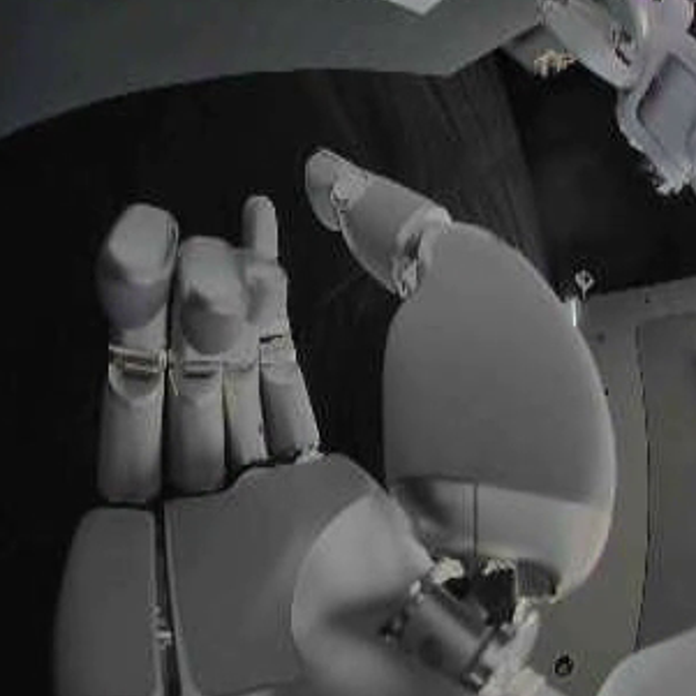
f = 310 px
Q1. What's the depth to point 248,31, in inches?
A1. roughly 8.1 inches

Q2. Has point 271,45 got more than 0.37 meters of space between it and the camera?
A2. no

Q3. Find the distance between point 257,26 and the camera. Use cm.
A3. roughly 20.7 centimeters

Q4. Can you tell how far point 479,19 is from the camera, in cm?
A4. roughly 38.1 centimeters

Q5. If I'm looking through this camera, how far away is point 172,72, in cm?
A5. roughly 20.3 centimeters

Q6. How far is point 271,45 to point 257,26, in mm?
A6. roughly 42 millimeters

